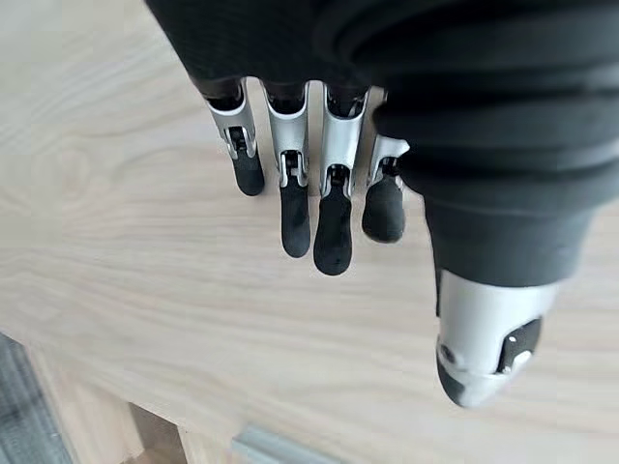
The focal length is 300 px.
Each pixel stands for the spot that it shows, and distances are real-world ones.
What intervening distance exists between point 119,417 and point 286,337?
698mm

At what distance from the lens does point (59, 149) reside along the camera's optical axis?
0.884ft

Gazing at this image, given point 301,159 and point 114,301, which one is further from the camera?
point 114,301

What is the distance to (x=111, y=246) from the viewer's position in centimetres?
28.1

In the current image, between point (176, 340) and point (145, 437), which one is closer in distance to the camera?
point (176, 340)

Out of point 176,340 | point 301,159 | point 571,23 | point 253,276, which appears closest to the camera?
point 571,23

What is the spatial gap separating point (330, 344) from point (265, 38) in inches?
6.87

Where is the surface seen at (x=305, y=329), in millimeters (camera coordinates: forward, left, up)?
(206, 9, -54)

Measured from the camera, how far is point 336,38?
0.056m

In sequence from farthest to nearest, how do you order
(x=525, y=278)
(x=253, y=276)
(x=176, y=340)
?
(x=176, y=340) → (x=253, y=276) → (x=525, y=278)

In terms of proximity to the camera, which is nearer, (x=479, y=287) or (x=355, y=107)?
(x=479, y=287)

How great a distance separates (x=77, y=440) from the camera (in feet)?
2.039

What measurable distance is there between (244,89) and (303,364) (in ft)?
0.571

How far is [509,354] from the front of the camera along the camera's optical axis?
0.257 feet

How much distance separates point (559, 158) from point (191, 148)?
0.675ft

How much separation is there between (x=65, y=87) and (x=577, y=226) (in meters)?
0.333

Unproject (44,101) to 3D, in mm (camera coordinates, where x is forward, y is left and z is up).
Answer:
(259, 233, 128)

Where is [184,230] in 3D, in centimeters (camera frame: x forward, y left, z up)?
(23.2, 10.2, 1.5)

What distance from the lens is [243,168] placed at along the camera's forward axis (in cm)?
15.9

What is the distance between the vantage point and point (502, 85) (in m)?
0.045

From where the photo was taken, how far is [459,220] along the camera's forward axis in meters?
0.061

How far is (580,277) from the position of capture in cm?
12.5

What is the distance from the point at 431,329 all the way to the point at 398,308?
19mm
